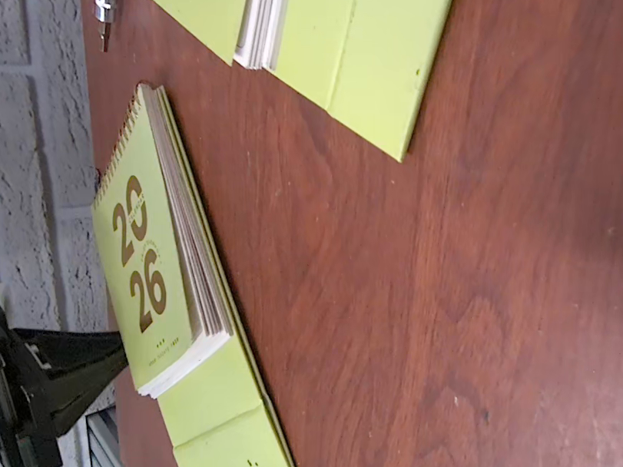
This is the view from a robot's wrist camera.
- How far into the scene is the spot at pixel (198,44), counting from the camera? Answer in cm.
- The spot at pixel (198,44) sits about 27.2 centimetres away.
- How far off is the spot at pixel (236,342) from the spot at pixel (148,144)? Answer in cm.
- Around 11.5 centimetres.
- please estimate depth for the spot at pixel (140,255)
Answer in cm.
- Roughly 34.1 centimetres from the viewpoint.
- So which is further, the spot at pixel (459,179) or the spot at pixel (97,8)?
- The spot at pixel (97,8) lies farther out.
- Distance of the spot at pixel (236,342) from the lens? Answer in cm.
- Depth: 27.0 centimetres.
- Less than 20 centimetres between the lens and the spot at pixel (148,144)?
- No
